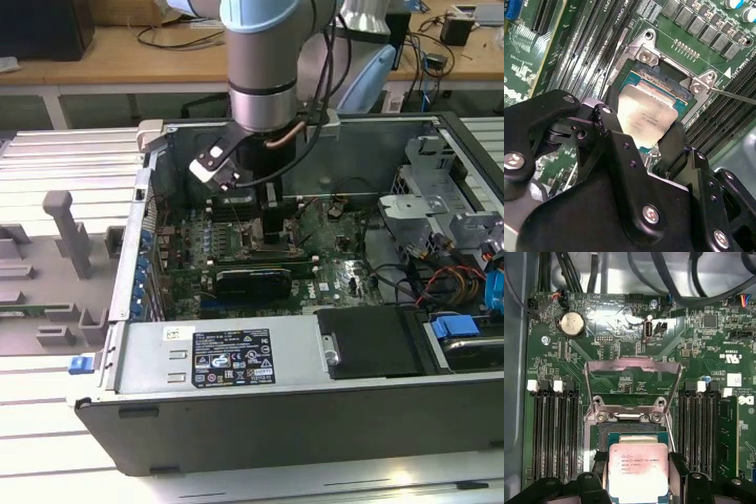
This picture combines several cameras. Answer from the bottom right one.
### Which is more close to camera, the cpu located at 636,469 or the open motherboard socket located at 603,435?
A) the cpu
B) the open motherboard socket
A

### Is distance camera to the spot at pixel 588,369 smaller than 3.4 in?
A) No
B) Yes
A

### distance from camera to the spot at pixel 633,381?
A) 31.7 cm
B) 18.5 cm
B

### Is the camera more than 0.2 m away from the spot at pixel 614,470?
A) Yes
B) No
B

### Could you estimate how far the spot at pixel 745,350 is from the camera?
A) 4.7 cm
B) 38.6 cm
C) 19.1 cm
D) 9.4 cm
C

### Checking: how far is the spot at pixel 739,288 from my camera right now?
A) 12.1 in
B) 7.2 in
B

